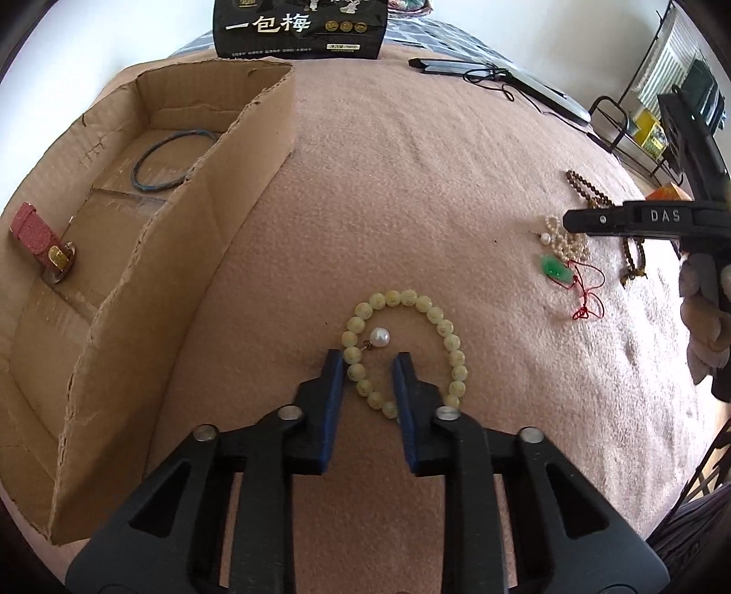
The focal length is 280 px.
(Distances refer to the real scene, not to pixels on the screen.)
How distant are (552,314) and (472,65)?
41.6cm

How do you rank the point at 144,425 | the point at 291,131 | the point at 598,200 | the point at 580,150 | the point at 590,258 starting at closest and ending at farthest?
the point at 144,425
the point at 291,131
the point at 590,258
the point at 598,200
the point at 580,150

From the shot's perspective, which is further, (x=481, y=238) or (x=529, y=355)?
(x=481, y=238)

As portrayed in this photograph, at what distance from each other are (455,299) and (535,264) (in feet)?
0.236

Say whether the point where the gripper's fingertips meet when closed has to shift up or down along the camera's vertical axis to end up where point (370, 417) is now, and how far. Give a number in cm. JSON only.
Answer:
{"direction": "down", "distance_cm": 1.9}

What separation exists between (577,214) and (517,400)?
5.77 inches

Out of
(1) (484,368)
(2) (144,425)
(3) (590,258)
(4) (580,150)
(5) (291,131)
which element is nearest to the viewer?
(2) (144,425)

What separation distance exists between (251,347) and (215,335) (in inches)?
0.72

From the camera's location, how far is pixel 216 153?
0.270ft

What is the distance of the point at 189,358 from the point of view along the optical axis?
0.105m

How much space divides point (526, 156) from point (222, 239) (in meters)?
0.277

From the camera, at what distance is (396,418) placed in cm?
10.9

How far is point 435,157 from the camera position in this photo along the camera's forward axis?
0.192 meters

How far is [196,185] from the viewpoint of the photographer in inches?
3.08

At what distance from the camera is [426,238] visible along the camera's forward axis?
0.502ft

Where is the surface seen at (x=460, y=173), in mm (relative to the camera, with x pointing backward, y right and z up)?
(-189, 69, 85)

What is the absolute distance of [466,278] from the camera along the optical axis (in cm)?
14.5

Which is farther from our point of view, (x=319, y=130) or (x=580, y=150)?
(x=580, y=150)

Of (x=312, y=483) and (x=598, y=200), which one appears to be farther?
(x=598, y=200)

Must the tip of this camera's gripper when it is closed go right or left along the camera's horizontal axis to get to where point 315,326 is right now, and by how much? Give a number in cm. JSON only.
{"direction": "left", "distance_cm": 2.2}

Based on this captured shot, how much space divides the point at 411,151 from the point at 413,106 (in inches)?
3.44

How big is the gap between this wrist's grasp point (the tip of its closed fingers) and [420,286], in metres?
0.045

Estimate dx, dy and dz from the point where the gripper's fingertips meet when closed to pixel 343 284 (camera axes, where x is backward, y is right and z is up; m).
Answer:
(-0.002, -0.011, 0.037)

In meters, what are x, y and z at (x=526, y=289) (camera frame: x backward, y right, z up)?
(-0.149, 0.094, 0.000)

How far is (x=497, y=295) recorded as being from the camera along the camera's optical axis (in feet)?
0.470

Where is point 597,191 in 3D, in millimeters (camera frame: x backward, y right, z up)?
(-224, 260, 109)

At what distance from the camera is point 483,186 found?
18.7 centimetres
